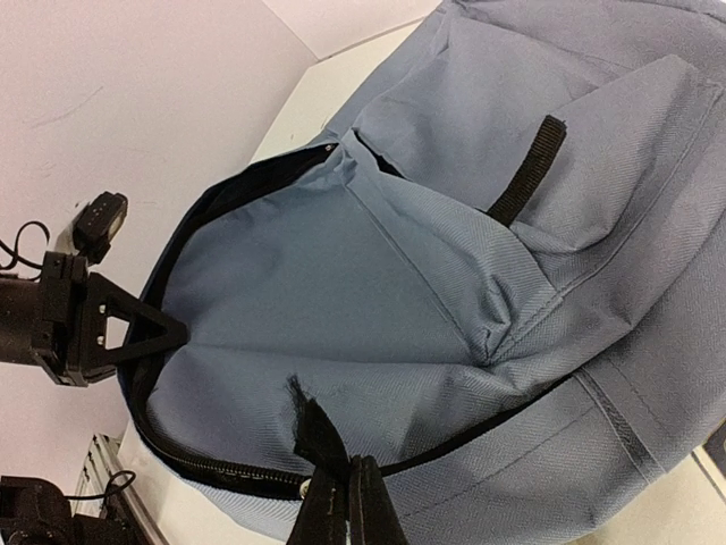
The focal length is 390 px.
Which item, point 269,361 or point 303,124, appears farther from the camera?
point 303,124

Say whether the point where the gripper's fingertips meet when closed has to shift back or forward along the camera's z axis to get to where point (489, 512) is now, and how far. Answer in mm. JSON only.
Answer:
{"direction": "forward", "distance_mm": 36}

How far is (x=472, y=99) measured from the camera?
246mm

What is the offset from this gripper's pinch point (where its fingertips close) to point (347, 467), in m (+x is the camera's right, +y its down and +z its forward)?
(-0.004, -0.006, -0.011)

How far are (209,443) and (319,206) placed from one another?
0.195m

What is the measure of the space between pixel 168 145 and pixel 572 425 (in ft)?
1.863

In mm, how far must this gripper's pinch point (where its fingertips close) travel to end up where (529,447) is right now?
88

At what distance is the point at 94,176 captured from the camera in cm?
43.0

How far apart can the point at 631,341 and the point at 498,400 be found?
6.8 centimetres

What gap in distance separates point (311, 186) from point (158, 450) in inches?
9.18

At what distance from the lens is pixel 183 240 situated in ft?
0.985

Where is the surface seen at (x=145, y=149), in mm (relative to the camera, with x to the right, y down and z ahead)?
(-294, -174, 478)

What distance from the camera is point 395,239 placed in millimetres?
252

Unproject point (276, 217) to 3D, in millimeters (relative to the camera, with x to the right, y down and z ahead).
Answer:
(-65, -46, 317)

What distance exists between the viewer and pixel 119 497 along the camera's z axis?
35.2 cm

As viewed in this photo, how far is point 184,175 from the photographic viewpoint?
1.723 ft

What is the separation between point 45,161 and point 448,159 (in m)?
0.480

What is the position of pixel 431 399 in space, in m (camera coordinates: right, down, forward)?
(0.036, 0.059, 0.175)

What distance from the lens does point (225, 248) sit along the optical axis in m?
0.302

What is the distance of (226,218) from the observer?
1.051ft

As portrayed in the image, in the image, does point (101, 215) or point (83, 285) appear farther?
point (101, 215)

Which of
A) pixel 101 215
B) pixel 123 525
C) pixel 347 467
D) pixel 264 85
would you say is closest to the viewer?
pixel 347 467

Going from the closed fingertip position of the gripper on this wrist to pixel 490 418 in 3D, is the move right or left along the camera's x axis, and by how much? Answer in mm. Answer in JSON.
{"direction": "right", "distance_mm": 59}

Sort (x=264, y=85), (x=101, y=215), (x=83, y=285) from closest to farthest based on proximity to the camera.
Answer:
(x=83, y=285)
(x=101, y=215)
(x=264, y=85)

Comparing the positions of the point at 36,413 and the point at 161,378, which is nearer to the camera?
the point at 161,378

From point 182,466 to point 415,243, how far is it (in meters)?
0.182

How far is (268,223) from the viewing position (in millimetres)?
314
